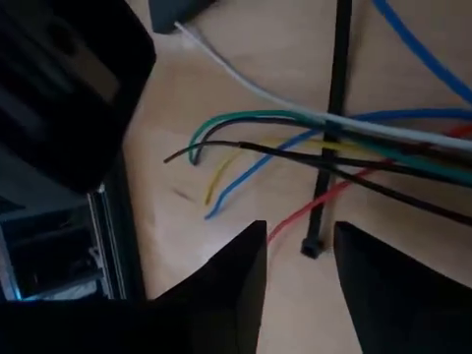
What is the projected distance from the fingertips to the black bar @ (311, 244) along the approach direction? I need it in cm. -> Approximately 2.3 cm.
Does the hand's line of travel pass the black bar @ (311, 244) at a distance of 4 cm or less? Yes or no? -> Yes.
